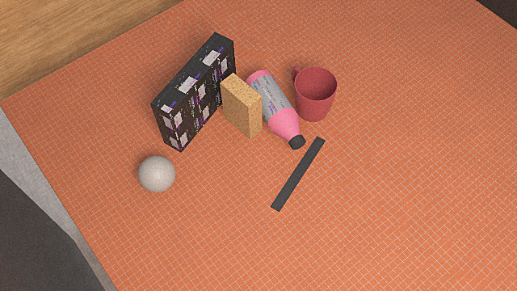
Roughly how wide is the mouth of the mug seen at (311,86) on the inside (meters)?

0.077

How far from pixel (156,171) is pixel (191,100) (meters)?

0.139

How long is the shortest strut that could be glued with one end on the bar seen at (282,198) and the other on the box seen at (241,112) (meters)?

0.098

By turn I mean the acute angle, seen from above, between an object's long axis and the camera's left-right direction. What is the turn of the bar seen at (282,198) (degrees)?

58

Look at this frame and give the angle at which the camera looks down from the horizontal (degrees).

61

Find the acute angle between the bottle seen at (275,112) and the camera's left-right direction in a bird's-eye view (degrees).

63

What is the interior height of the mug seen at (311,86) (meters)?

0.082

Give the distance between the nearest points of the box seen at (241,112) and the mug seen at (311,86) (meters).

0.073

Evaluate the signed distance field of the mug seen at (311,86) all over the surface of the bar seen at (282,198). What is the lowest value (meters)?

0.032

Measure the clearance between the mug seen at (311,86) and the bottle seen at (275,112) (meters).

0.008

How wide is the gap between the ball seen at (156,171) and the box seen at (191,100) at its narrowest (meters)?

0.036

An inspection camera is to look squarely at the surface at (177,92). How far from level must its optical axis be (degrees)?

90

